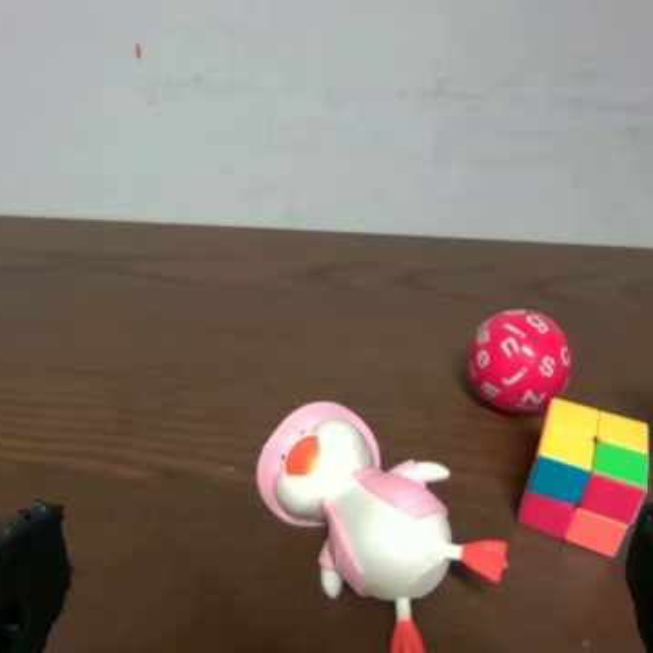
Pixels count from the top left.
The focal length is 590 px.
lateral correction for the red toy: Right
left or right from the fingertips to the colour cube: Right
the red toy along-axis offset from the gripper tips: 9.1 inches
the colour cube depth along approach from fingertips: 5.7 inches
